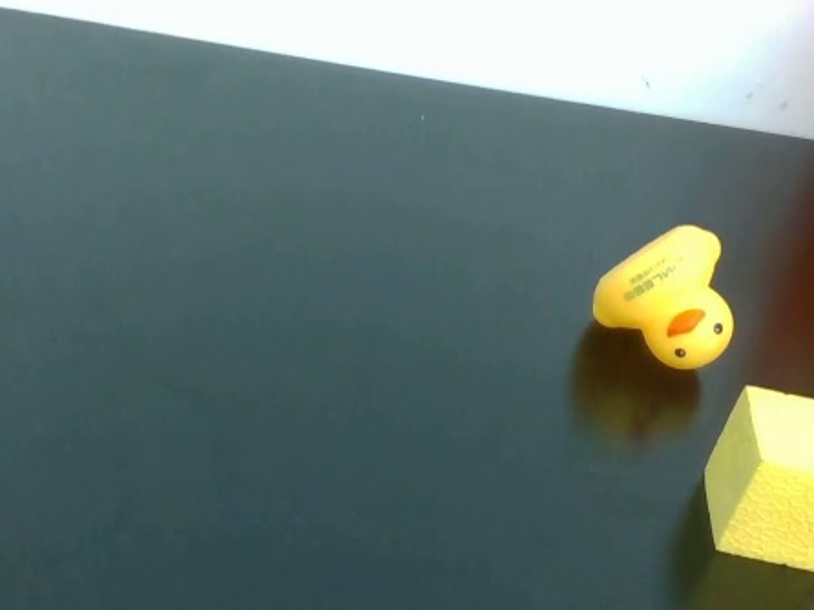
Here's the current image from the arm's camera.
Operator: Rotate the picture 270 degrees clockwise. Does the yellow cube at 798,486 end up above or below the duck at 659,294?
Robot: above
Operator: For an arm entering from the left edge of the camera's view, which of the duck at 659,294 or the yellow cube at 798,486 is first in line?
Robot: the duck
